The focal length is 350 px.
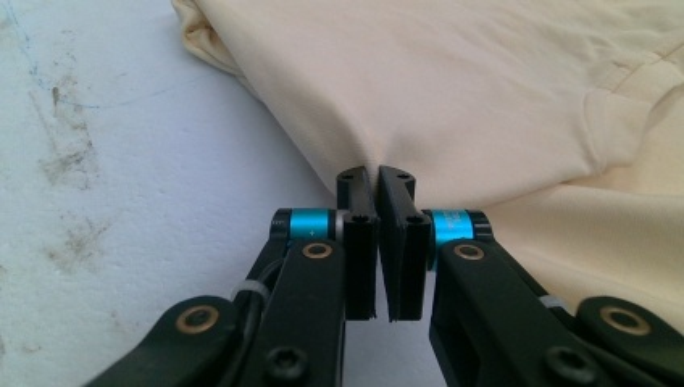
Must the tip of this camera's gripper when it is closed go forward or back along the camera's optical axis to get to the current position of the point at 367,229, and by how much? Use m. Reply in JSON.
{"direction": "back", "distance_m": 0.032}

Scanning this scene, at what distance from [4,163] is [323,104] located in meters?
0.123

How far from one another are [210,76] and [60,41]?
0.077 m

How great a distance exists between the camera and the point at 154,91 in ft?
0.514

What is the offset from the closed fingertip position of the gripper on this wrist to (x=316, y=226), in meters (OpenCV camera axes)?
(-0.016, 0.006, -0.028)

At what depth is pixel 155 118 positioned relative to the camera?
0.149m

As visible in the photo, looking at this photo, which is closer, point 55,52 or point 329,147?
point 329,147

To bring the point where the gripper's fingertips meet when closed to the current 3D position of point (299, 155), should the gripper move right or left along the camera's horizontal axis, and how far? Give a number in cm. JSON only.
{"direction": "left", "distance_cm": 2.8}

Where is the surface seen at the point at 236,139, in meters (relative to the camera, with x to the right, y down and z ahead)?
(-0.044, -0.023, 0.147)

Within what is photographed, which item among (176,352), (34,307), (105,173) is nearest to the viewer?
(176,352)

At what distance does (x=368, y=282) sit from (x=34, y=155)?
0.140 m

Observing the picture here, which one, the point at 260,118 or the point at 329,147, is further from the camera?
the point at 260,118

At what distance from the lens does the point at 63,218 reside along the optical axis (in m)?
0.122

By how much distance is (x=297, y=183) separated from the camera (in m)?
0.138

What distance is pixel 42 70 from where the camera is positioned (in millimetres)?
157

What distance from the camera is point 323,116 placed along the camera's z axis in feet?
0.397

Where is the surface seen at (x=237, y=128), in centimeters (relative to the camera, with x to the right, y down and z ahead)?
(-4.5, -2.8, 15.0)

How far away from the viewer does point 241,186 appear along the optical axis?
13.5cm

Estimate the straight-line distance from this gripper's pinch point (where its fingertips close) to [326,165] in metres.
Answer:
0.020

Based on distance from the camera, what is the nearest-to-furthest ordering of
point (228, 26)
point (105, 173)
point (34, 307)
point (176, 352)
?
point (176, 352) < point (34, 307) < point (105, 173) < point (228, 26)

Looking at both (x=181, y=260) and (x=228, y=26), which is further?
(x=228, y=26)

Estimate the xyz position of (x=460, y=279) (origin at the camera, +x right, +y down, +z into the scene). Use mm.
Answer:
(22, 16, 65)

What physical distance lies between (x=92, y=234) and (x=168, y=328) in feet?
0.287

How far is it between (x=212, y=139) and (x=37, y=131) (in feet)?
0.226

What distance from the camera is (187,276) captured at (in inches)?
4.56

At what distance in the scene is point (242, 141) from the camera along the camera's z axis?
14.6 cm

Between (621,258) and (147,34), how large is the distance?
0.222m
